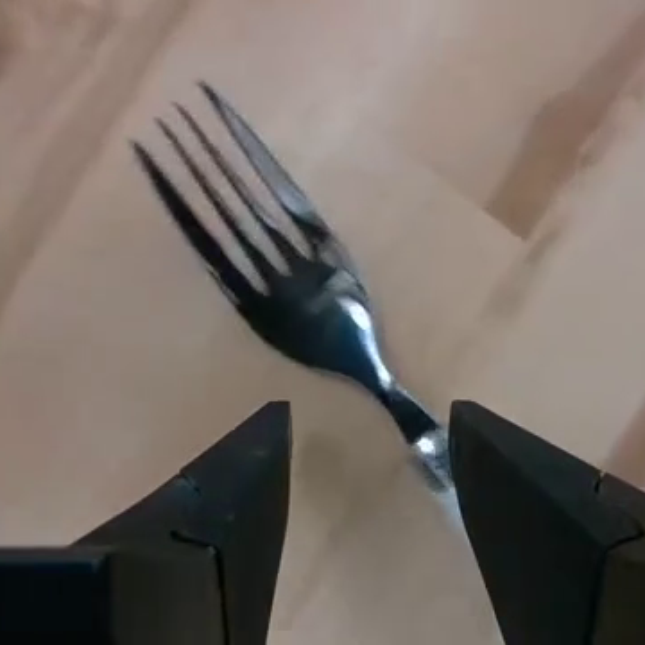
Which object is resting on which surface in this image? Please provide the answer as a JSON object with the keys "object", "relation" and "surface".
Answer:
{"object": "fork", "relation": "on", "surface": "wooden surface"}
In the eye-in-hand camera, how far vertically is the fork located at column 285, row 269 from the gripper's approach line? Roughly is fine. Write numbers in words.
Answer:
one inch up
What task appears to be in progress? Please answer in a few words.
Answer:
Picking up or placing a fork
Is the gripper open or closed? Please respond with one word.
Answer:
Open
